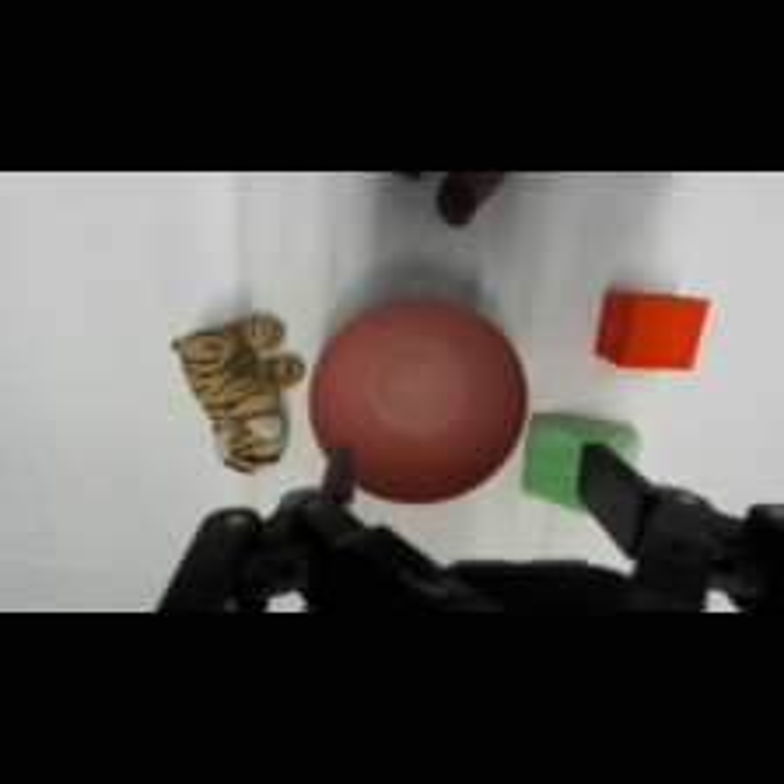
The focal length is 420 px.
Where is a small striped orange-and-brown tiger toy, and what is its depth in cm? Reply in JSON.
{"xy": [239, 390], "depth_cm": 34.1}
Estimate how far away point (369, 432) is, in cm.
39.6
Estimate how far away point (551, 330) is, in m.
0.38
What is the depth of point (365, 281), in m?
0.37
